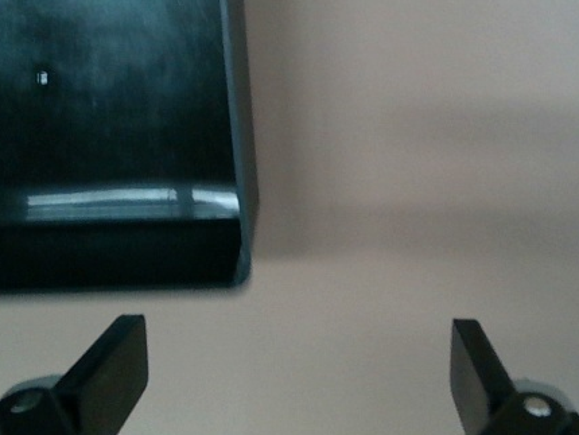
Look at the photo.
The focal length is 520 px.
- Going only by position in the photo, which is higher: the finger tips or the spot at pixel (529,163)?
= the spot at pixel (529,163)
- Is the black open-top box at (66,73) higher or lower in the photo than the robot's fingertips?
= higher
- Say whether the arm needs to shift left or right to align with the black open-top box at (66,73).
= left
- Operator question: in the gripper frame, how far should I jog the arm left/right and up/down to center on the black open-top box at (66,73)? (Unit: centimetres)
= left by 18.8, up by 8.5
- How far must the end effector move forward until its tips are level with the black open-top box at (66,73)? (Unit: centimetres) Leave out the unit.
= 23.3
